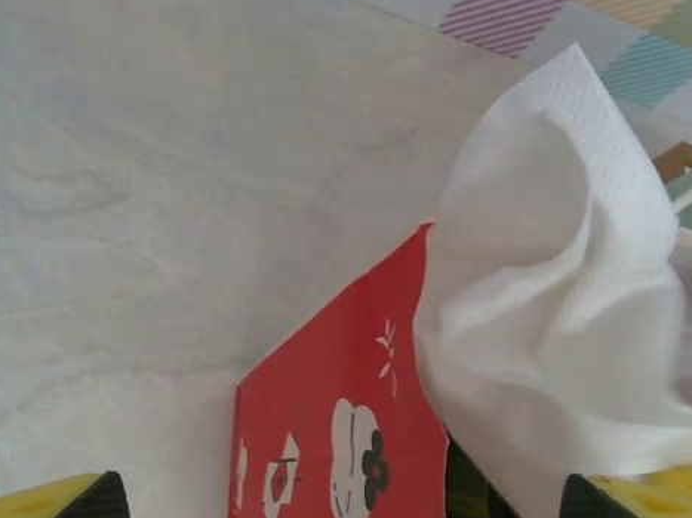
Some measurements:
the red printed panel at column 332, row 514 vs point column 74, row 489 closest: Point column 74, row 489.
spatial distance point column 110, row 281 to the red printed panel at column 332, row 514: 24 centimetres.
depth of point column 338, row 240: 43 centimetres.
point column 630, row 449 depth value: 11 centimetres.
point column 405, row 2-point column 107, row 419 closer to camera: Point column 107, row 419.
